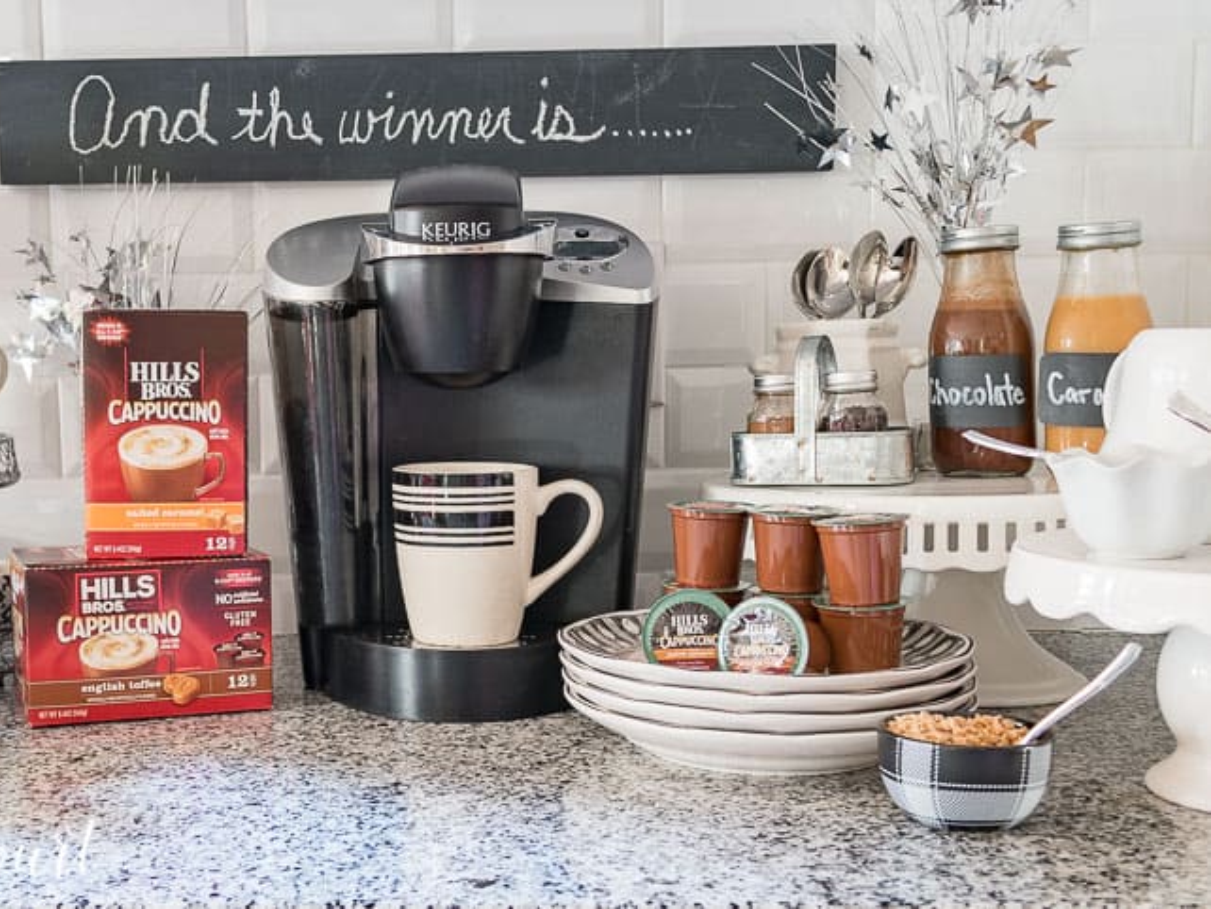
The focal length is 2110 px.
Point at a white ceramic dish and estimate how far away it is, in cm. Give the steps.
Position in the image: (629, 659)
Edges: (561, 644), (964, 662)
Size in pixels = √((964 - 561)² + (662 - 644)²) = 403 px
Physical size ≈ 23.1 cm
Distance from the camera = focal length · physical size / size in pixels = 2110 · 23.1 / 403 = 120.9 cm
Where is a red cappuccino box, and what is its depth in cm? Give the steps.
Position in the image: (138, 636)
Edges: (14, 634), (268, 638)
Size in pixels = √((268 - 14)² + (638 - 634)²) = 254 px
Physical size ≈ 15.2 cm
Distance from the camera = focal length · physical size / size in pixels = 2110 · 15.2 / 254 = 126.3 cm
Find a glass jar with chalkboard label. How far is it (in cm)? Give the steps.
Position in the image: (979, 355)
Edges: (979, 476), (981, 227)
Size in pixels = √((981 - 979)² + (476 - 227)²) = 249 px
Physical size ≈ 15.8 cm
Distance from the camera = focal length · physical size / size in pixels = 2110 · 15.8 / 249 = 133.9 cm
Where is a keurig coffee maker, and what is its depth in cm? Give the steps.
Position in the image: (455, 393)
Edges: (421, 717), (481, 170)
Size in pixels = √((481 - 421)² + (717 - 170)²) = 550 px
Physical size ≈ 33.8 cm
Distance from the camera = focal length · physical size / size in pixels = 2110 · 33.8 / 550 = 129.7 cm
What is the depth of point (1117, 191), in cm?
153.8
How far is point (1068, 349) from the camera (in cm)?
132.8
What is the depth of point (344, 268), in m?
1.282
